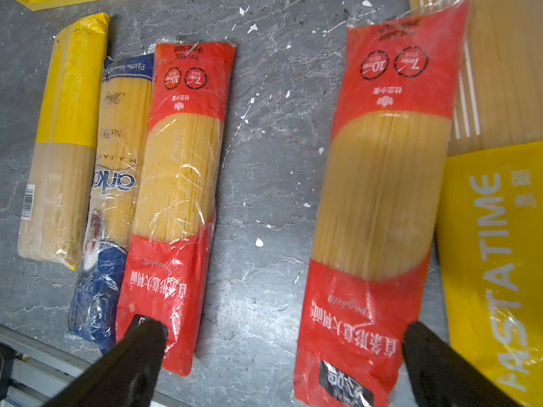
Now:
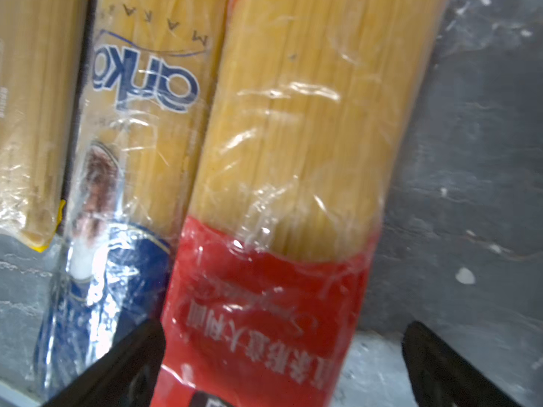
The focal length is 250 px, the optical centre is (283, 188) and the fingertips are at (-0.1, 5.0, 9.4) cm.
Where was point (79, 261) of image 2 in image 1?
[87, 261]
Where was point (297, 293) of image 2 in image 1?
[169, 256]
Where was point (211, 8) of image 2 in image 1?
[136, 149]
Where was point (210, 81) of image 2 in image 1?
[139, 176]
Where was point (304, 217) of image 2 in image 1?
[168, 223]
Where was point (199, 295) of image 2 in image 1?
[134, 267]
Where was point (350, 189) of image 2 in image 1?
[184, 209]
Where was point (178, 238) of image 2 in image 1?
[129, 246]
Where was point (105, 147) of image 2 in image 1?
[97, 210]
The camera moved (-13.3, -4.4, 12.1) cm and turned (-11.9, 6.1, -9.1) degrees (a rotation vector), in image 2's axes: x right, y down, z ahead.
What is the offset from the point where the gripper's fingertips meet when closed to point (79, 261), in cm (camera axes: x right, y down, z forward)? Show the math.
Match in image 1: (87, 261)
Lens distortion: small
Corrected for the turn = (87, 261) rotated by (11.9, -6.1, 9.1) degrees = (40, 176)
Shift in y = 176 − 261 = -85 px
Pixels from centre = 176 − 188 = -12 px
Depth = (focal length × move down − pixels from centre × move ahead) ÷ shift = (250 × (-4.4) − (-12) × 12.1) ÷ (-85) = (-1100 − (-145.2)) ÷ (-85) = -954.8 ÷ (-85) = 11.2 cm
Right of the camera ≈ -9.1 cm
Down from the camera ≈ 3.0 cm
Offset = (right, down, depth) − fingertips = (-9.1, 3.0, 11.2) − (-0.1, 5.0, 9.4) = (-9.0, -2.0, 1.8) cm
Between the fingers? no
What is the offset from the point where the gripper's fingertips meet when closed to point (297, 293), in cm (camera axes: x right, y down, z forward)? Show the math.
Match in image 1: (169, 256)
Lens distortion: small
Corrected for the turn = (169, 256) rotated by (11.9, -6.1, 9.1) degrees = (133, 184)
Shift in x = 133 − 297 = -164 px
Pixels from centre = 133 − 283 = -150 px
Depth = (focal length × move right − pixels from centre × move ahead) ÷ shift = (250 × (-13.3) − (-150) × 12.1) ÷ (-164) = (-3325 − (-1815)) ÷ (-164) = -1510 ÷ (-164) = 9.2 cm
Right of the camera ≈ 0.5 cm
Down from the camera ≈ 3.6 cm
Offset = (right, down, depth) − fingertips = (0.5, 3.6, 9.2) − (-0.1, 5.0, 9.4) = (0.6, -1.4, -0.2) cm
Between the fingers? maybe
